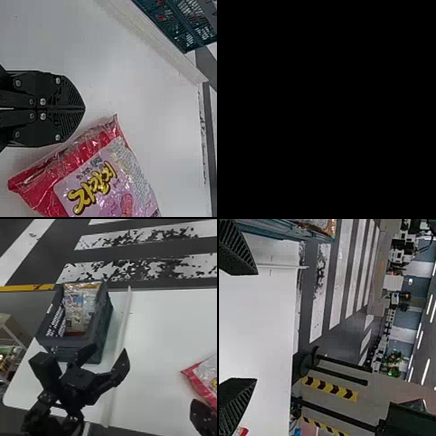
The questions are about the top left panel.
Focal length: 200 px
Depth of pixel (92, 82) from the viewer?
34.0 centimetres.
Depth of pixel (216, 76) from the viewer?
354.6 centimetres.
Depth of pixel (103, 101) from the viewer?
34.6 centimetres.
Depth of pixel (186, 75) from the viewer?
59.6 centimetres.
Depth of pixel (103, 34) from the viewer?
38.3 centimetres.
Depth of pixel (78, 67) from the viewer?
32.9 centimetres.
